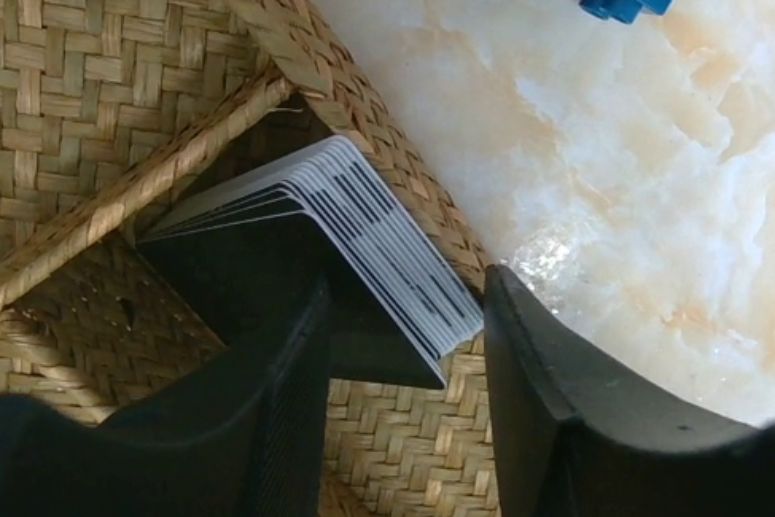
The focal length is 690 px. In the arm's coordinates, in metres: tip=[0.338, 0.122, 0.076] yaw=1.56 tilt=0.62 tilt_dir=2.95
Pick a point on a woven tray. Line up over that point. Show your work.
Woven tray: at (23, 10)
Going straight down, the gripper lands at: (412, 283)
Offset right in the image ≈ -0.096 m
Offset up in the image ≈ 0.056 m
Image right, in the arm's axes = (cos(yaw), sin(yaw)) = (cos(1.56), sin(1.56)) = (0.011, 1.000)
Image up, in the arm's axes = (-sin(yaw), cos(yaw)) = (-1.000, 0.011)
Move = offset right × image right + offset up × image up = -0.096 × (0.011, 1.000) + 0.056 × (-1.000, 0.011) = (-0.057, -0.095) m
Goal = tip + move = (0.338, 0.122) + (-0.057, -0.095) = (0.281, 0.027) m
Distance to move = √((-0.057)² + (-0.095)²) = 0.111 m
Already lined up (within 0.02 m)? 0.111 ≥ 0.02, so no
